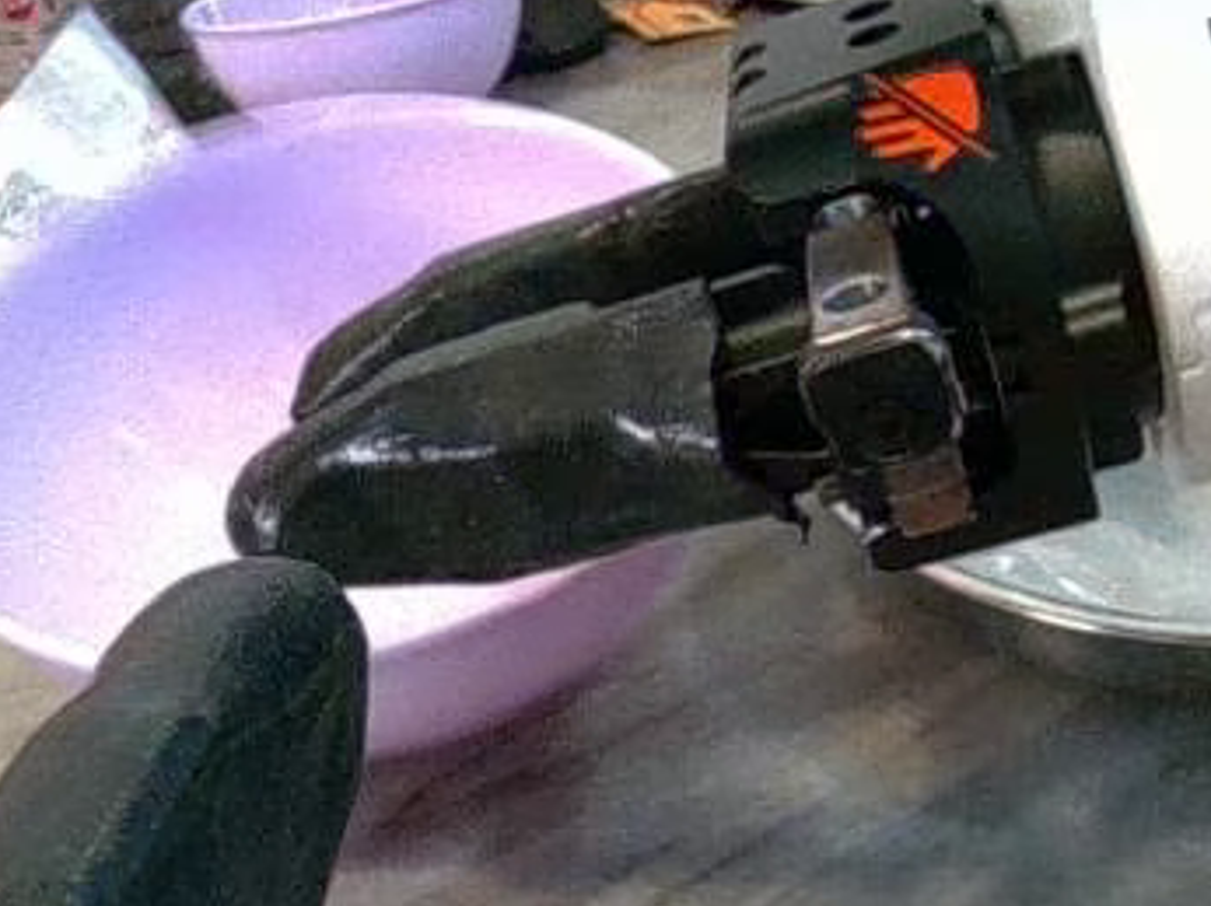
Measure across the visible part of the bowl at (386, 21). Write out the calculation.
Actual span ~ 12.9 cm
Edges: (187, 34), (519, 13)
Span in pixels = sqrt((519 - 187)**2 + (34 - 13)**2) = 333 px
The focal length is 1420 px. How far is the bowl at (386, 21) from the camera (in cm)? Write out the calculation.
Depth = focal length * actual span / span in pixels = 1420 * 12.9 / 333 = 55.0 cm
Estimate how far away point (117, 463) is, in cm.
27.1
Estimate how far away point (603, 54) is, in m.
0.671
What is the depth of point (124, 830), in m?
0.066
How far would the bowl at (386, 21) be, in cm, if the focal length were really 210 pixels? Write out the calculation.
Depth = focal length * actual span / span in pixels = 210 * 12.9 / 333 = 8.1 cm
